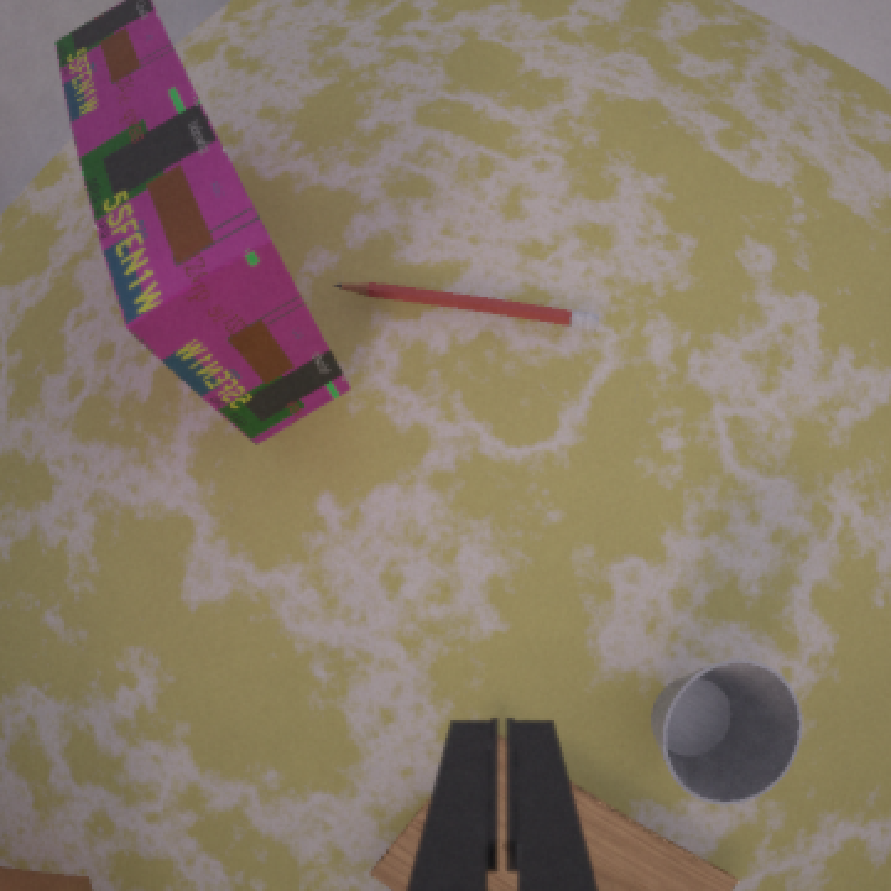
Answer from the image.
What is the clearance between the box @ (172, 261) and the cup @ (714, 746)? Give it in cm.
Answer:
17.4 centimetres
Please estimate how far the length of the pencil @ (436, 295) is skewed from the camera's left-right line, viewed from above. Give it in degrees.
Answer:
11°
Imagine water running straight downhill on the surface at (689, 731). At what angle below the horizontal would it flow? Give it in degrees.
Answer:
0°
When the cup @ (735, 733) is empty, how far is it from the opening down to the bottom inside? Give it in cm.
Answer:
4.8 centimetres
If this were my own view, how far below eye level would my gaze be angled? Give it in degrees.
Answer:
73°
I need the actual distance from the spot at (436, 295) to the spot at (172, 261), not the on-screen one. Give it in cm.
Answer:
13.5 centimetres
